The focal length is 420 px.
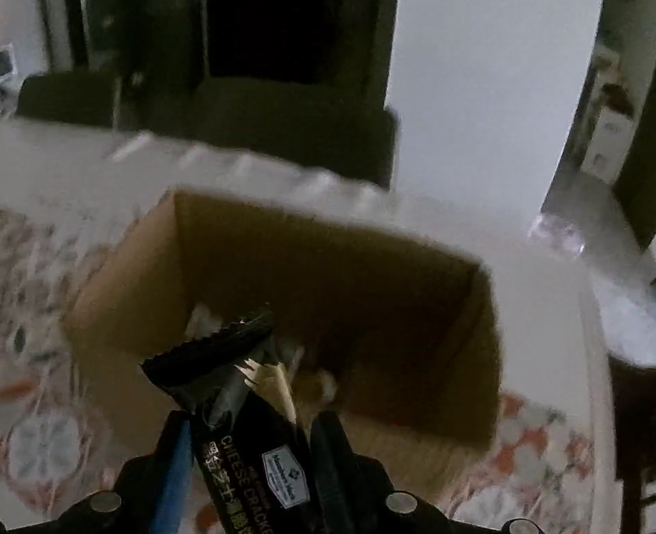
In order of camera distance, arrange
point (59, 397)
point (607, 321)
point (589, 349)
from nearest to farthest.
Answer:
point (59, 397) → point (589, 349) → point (607, 321)

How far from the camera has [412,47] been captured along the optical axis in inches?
44.88

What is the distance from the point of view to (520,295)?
489 millimetres

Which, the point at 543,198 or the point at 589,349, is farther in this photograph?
the point at 543,198

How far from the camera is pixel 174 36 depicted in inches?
56.88

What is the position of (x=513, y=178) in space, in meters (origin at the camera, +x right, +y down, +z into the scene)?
(0.622, -0.297, 1.290)

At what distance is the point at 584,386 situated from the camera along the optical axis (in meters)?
0.392

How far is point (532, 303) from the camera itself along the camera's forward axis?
0.481 meters

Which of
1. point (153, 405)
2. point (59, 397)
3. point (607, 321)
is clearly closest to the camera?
point (153, 405)

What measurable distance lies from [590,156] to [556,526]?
11.047ft

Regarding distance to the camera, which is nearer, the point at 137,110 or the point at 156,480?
the point at 156,480

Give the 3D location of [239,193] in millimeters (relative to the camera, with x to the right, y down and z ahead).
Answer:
(-122, -105, 580)

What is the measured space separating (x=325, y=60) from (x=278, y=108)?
0.888 meters

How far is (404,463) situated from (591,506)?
0.270 metres

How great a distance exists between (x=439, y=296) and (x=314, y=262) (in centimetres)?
9.3

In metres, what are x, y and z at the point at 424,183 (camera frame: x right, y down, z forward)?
(0.336, -0.286, 1.411)

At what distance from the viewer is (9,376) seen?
30.6cm

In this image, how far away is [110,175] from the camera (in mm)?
598

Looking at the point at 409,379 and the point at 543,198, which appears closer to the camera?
the point at 409,379

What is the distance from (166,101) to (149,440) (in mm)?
1736

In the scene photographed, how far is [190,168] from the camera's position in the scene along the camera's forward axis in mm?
626

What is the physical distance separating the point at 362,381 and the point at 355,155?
1.326 ft

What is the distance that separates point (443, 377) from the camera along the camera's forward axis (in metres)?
0.302
